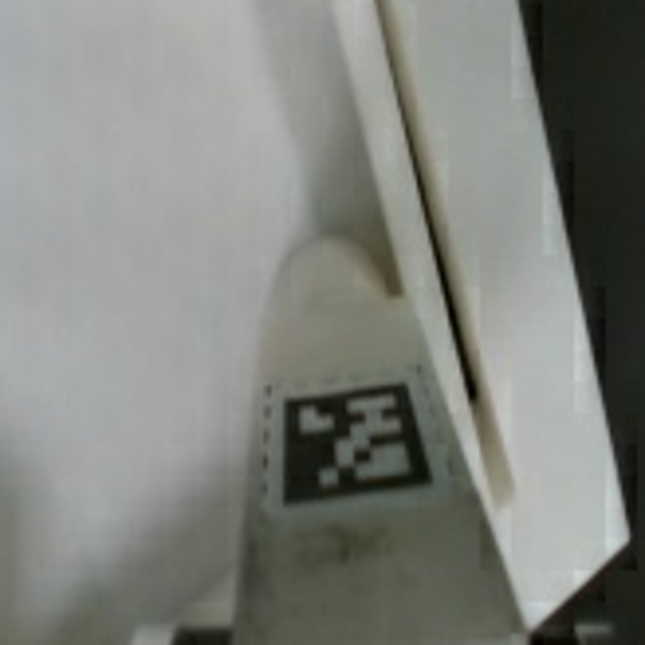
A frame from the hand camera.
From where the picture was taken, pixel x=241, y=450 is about 0.15 metres away.
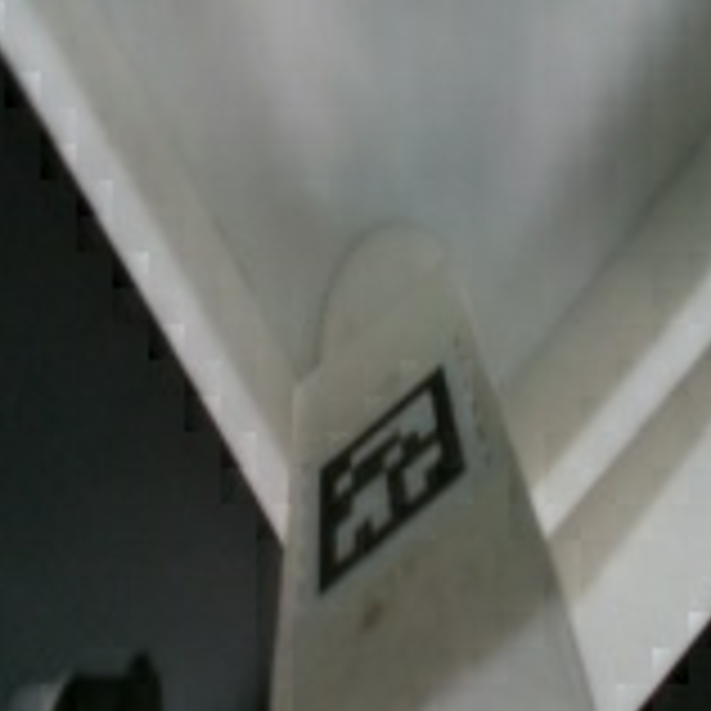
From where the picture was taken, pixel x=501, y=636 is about 0.06 metres away.
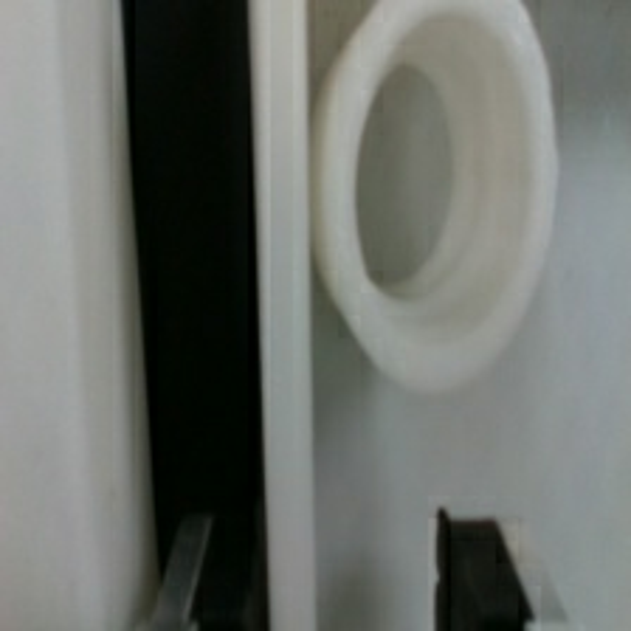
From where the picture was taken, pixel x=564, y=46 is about 0.09 metres away.
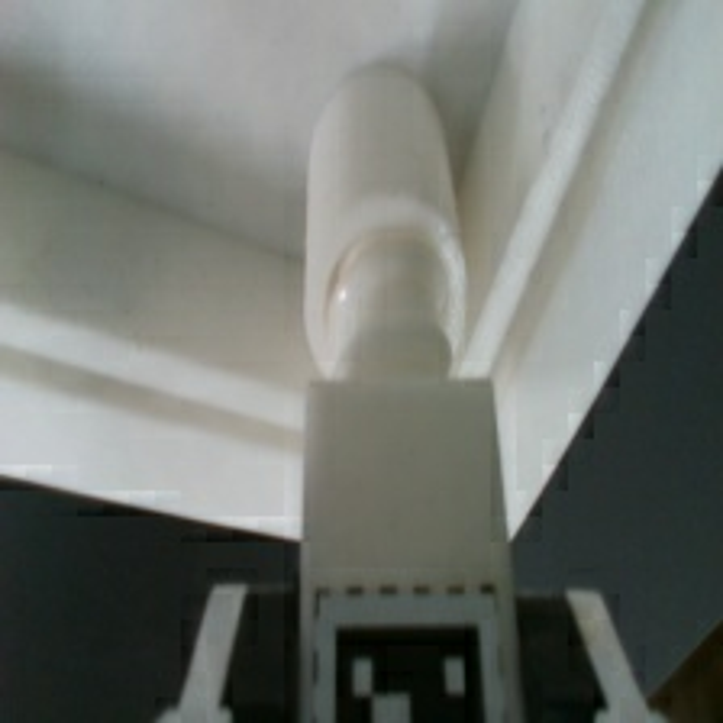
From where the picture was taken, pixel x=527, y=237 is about 0.09 metres away.
